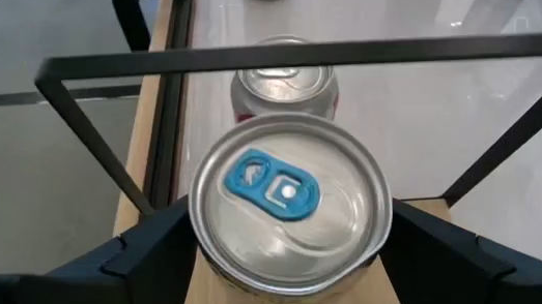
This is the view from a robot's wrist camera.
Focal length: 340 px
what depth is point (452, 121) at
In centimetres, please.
Point (452, 121) sits about 33.0 cm away.
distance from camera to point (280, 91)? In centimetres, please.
Roughly 18.1 cm from the viewpoint.
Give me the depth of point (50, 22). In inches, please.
It's 63.2 in away.
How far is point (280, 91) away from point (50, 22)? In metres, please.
Somewhere around 1.906 m.
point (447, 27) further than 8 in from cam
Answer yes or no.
yes
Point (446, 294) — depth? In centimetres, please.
It's roughly 7.3 cm from the lens.
